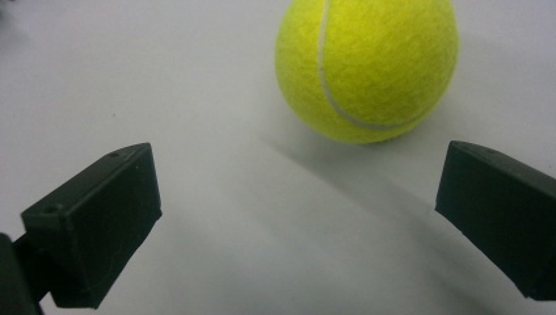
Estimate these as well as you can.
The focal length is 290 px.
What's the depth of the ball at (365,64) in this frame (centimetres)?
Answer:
I'd say 8.1 cm.
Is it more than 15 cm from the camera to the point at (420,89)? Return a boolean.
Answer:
false
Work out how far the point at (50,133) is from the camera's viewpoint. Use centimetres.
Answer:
Around 19.3 cm.
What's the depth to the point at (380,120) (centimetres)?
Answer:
Around 9.2 cm.
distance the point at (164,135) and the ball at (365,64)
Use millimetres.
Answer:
About 124 mm apart.
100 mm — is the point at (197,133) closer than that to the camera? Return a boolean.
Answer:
false
